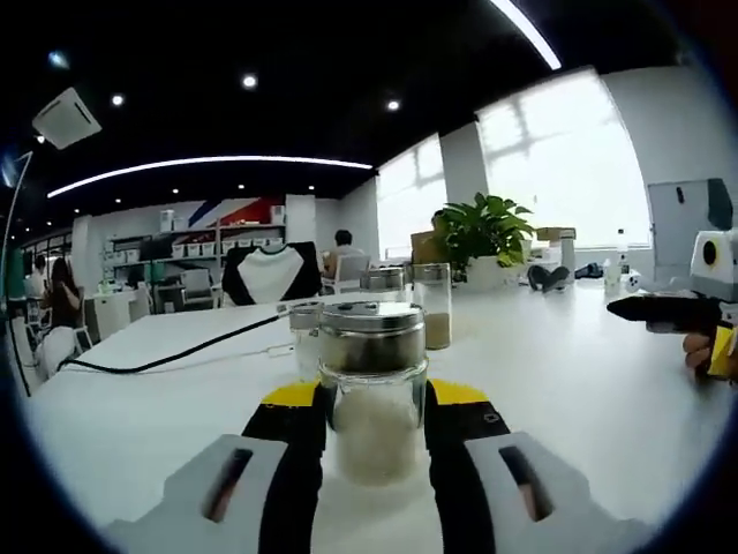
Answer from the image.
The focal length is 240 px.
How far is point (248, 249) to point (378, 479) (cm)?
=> 116.0 cm
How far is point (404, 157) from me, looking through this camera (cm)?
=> 362.7 cm
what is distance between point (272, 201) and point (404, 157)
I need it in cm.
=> 302.6 cm
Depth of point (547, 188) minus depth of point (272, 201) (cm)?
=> -305.1 cm
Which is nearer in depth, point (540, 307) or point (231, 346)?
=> point (231, 346)
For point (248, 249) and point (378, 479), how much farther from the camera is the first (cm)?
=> 96.0 cm
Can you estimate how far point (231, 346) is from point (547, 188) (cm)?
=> 256.7 cm
